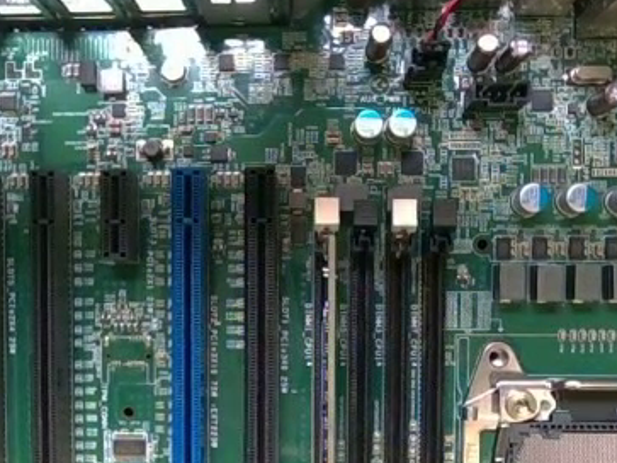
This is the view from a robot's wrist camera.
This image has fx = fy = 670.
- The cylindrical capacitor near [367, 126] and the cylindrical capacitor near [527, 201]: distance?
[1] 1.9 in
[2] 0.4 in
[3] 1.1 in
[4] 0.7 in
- [1]
